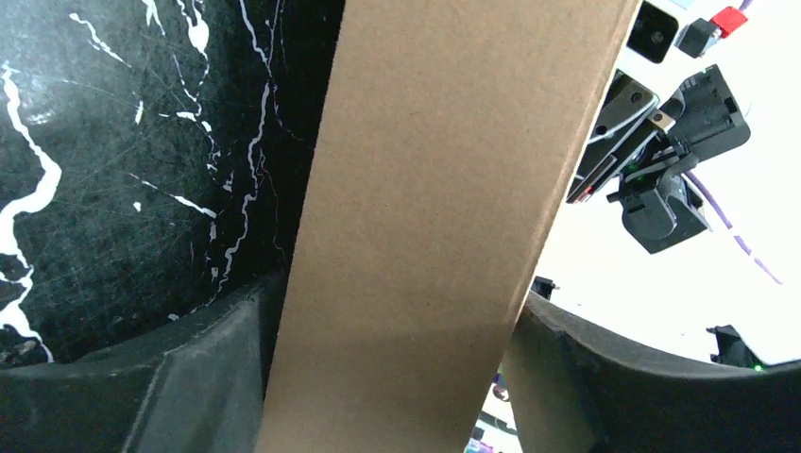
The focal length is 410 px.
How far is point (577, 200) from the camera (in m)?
0.341
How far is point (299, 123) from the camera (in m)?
0.145
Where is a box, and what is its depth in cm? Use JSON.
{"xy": [471, 77], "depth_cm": 8.4}
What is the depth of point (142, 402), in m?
0.063
